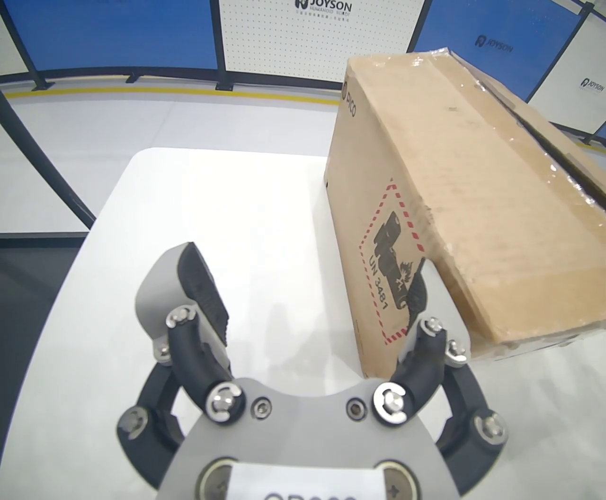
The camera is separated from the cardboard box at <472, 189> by 12 cm.
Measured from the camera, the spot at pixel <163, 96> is 162 cm away.
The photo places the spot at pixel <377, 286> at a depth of 18 cm.
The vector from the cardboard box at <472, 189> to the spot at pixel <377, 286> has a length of 9 cm.
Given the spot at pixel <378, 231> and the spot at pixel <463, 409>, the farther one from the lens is the spot at pixel <378, 231>.
